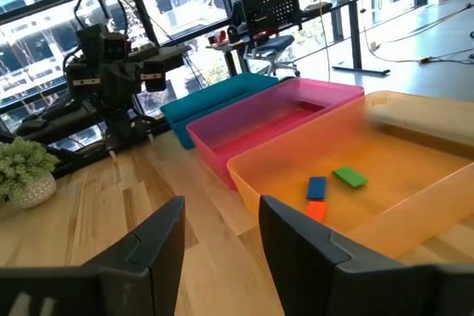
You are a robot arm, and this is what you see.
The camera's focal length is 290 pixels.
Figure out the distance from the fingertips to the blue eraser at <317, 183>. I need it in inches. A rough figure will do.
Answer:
12 inches.
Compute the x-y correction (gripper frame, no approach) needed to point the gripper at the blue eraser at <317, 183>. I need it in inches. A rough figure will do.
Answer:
6 inches right, 4 inches down.
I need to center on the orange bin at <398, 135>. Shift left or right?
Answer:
Right.
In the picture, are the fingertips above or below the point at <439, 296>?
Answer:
Above.
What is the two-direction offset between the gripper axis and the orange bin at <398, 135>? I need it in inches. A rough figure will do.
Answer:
11 inches right, 2 inches down.
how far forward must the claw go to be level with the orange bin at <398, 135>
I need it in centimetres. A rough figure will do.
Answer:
29 centimetres.
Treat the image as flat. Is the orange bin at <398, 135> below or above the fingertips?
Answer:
Above.
